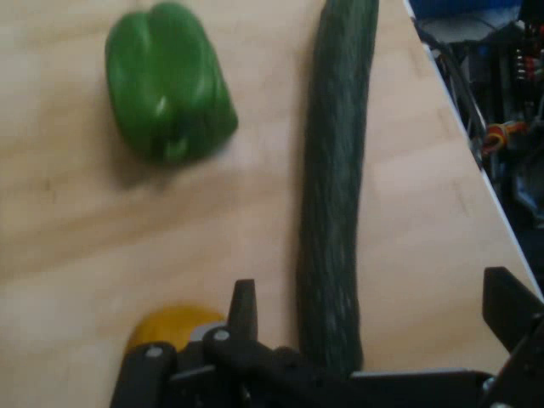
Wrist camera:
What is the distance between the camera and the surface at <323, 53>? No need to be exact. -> 13 in
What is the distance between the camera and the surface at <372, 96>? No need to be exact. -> 14 in
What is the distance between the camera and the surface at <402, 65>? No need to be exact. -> 14 in
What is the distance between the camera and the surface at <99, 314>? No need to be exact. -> 12 in
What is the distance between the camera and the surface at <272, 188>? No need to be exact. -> 13 in
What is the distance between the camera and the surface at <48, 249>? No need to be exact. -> 12 in
